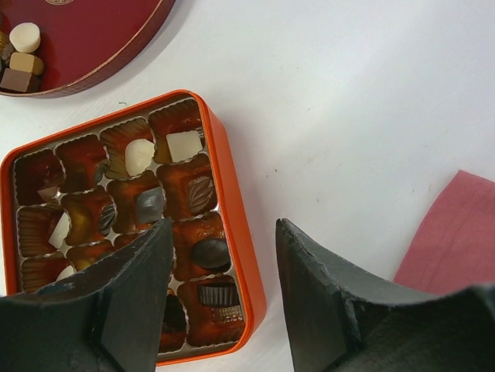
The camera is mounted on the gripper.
Query: Ignoring horizontal offset, is the pink cloth at (x=484, y=240) down or up from the red plate at (x=97, y=31) in the frame?
Result: Down.
Query: The red plate at (x=97, y=31) stays put; if you carried the pink cloth at (x=484, y=240) there, would you move it right or left across the image?
Result: Left.
Query: does moving the red plate at (x=97, y=31) to the pink cloth at (x=484, y=240) mean bringing it closer to the camera or farther from the camera?
Result: Closer.
